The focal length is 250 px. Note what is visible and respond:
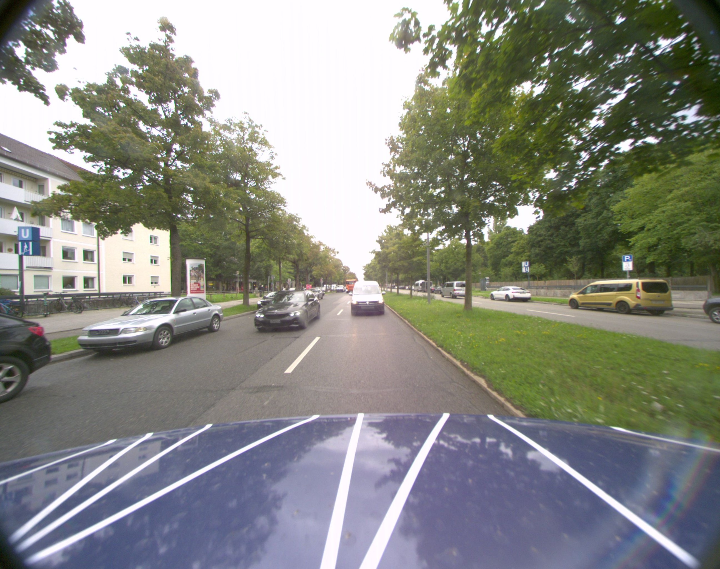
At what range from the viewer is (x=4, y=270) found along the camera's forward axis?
20863 millimetres

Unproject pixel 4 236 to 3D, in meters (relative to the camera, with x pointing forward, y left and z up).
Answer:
(21.47, 30.32, 4.34)

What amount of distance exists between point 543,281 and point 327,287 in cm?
4337

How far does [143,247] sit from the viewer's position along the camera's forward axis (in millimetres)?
34512

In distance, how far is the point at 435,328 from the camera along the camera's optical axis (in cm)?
786

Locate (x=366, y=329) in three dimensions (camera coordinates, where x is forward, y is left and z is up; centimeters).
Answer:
(950, -21, -158)

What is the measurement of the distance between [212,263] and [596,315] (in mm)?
52396

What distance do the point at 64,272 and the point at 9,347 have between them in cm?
3227

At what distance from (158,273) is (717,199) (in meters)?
60.8

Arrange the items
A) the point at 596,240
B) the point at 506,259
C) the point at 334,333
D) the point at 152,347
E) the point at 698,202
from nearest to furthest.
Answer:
the point at 152,347, the point at 334,333, the point at 698,202, the point at 596,240, the point at 506,259

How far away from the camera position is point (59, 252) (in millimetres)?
24710

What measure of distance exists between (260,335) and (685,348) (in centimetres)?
1205

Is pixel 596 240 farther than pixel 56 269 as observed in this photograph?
Yes

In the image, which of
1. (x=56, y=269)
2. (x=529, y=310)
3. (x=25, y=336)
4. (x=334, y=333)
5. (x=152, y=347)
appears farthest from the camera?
(x=56, y=269)

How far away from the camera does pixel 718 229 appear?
1882 centimetres

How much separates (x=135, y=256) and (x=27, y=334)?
125ft

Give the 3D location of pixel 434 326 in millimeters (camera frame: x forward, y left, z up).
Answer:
(8398, -2416, -1283)

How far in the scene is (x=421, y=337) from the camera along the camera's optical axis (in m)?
6.99

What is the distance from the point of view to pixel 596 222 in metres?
36.3

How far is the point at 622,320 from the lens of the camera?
36.9 ft

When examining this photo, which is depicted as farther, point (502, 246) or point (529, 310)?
point (502, 246)

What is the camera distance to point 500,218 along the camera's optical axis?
10.8m
